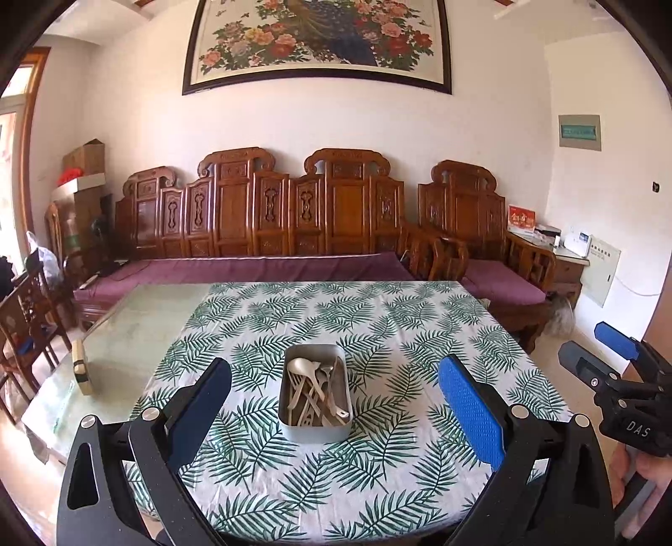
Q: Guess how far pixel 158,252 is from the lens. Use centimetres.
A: 148 centimetres
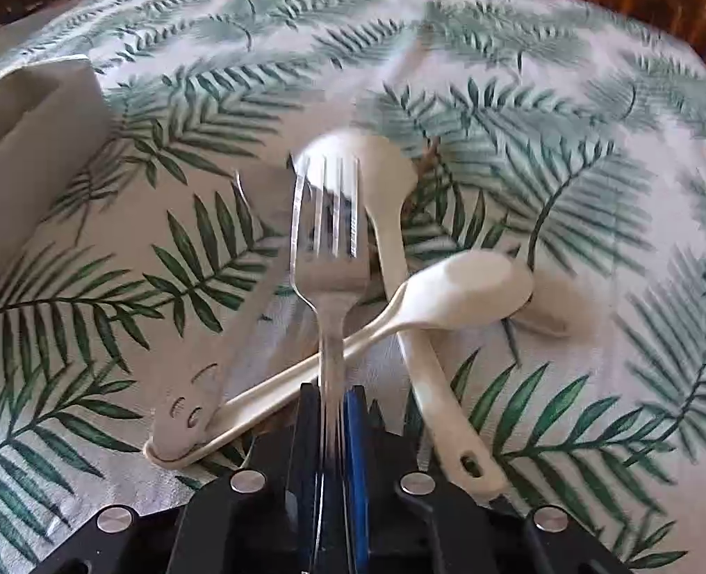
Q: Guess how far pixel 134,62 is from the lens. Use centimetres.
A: 30 centimetres
